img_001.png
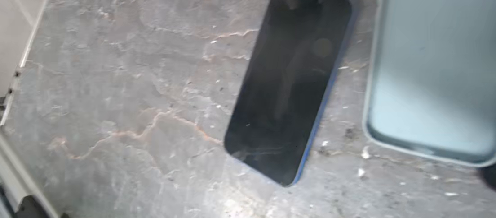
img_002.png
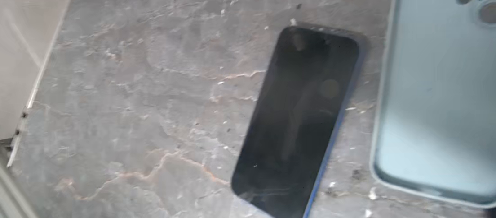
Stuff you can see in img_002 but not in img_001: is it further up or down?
up
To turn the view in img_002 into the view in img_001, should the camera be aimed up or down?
down
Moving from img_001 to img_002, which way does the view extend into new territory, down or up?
up
